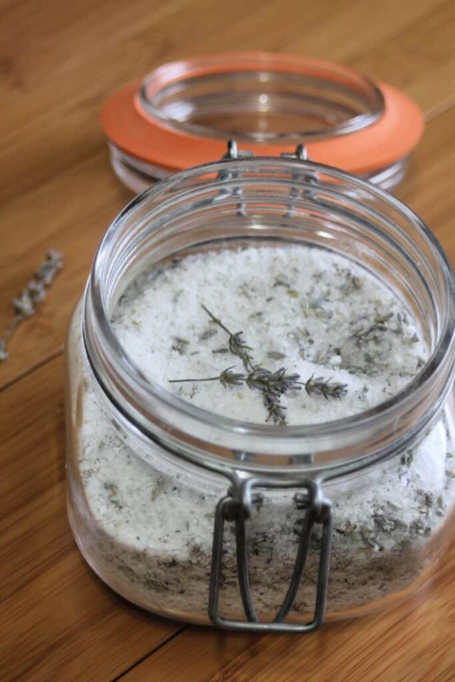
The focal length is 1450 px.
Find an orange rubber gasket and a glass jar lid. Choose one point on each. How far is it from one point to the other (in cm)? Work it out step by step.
Orange rubber gasket: pixel (207, 150), depth ≈ 46.9 cm
Glass jar lid: pixel (260, 115), depth ≈ 53.8 cm
Gap across the image ≈ 2.9 cm
Depth gap = 53.8 - 46.9 = 6.9 cm
Straight-line distance = √(gap across the image² + depth gap²) = √(2.9² + 6.9²) = 7.5 cm
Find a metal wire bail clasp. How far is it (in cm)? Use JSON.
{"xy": [242, 514], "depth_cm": 32.4}
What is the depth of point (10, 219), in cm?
47.5
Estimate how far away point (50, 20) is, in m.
0.568
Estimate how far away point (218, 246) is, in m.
0.419
